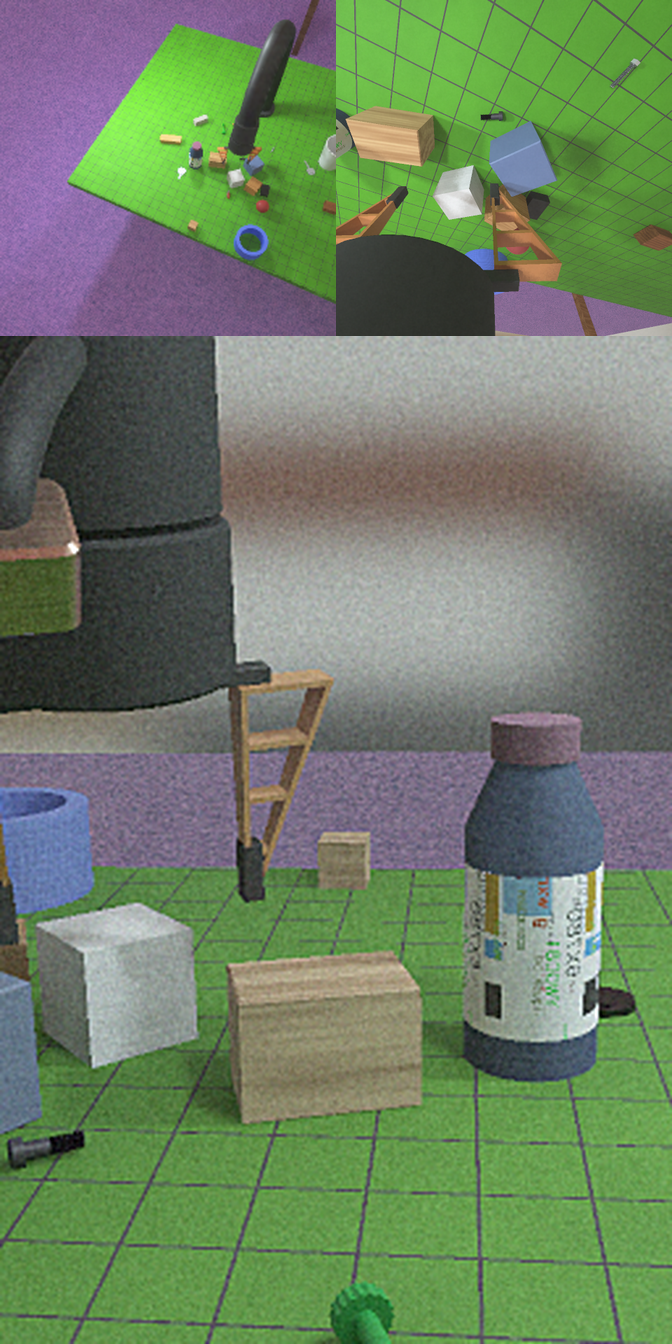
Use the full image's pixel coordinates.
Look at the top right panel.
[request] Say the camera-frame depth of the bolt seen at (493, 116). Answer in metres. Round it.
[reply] Close to 0.16 metres.
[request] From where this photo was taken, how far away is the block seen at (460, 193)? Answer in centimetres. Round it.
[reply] It's roughly 17 centimetres from the lens.
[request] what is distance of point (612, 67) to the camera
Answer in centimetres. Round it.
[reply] Roughly 15 centimetres.
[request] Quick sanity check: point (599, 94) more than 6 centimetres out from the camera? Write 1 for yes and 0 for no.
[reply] 1
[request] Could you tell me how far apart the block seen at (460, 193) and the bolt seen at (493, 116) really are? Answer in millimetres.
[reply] roughly 87 millimetres
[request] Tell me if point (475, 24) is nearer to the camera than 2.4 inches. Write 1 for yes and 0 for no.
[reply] 0
